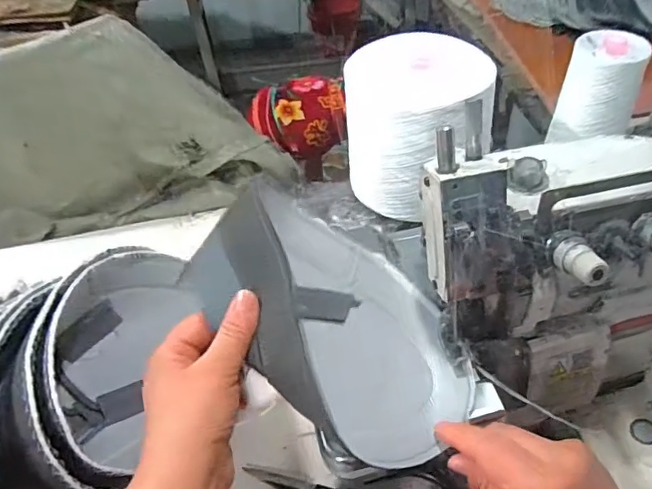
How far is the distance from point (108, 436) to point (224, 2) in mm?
2384

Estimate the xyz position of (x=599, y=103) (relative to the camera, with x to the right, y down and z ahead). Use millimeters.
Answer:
(315, -161, 559)

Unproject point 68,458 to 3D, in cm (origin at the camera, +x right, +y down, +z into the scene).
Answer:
(-16.4, 14.1, 34.4)

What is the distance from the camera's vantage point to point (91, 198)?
0.71 metres

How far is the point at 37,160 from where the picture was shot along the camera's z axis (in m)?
0.66

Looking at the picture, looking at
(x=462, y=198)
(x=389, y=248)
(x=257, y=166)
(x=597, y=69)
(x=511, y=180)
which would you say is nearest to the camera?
(x=462, y=198)

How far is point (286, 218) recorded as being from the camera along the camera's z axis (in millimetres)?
458

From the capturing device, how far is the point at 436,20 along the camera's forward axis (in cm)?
152.2

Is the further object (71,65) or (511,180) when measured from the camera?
(71,65)

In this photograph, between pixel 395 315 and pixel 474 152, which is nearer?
pixel 474 152

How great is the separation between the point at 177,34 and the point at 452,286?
5.559 feet

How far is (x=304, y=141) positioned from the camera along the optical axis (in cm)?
137.3

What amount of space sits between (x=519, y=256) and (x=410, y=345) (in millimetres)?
105

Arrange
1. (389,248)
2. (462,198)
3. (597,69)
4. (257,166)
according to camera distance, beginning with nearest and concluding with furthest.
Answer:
(462,198) → (389,248) → (597,69) → (257,166)

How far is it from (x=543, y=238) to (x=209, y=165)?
46.1 centimetres

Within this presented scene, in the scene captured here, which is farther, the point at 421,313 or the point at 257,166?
the point at 257,166

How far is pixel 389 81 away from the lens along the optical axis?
562 millimetres

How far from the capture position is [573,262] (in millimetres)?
297

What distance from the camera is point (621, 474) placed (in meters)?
0.38

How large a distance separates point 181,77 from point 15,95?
0.17 m

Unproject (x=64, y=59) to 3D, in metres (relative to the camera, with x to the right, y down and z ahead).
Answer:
(-0.263, -0.186, 0.606)

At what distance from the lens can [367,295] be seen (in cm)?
41.0

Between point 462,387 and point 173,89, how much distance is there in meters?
0.49
